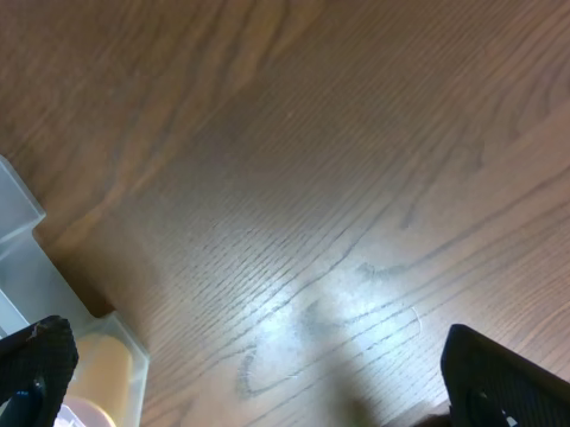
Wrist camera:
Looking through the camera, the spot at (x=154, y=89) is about 11 inches away.
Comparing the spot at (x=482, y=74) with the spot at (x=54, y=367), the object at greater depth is the spot at (x=482, y=74).
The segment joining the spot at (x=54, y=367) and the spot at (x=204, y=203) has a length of 9 inches.
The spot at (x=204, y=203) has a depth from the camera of 12 inches.
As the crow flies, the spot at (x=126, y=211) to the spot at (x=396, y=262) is 9 inches.
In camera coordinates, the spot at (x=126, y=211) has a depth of 12 inches.
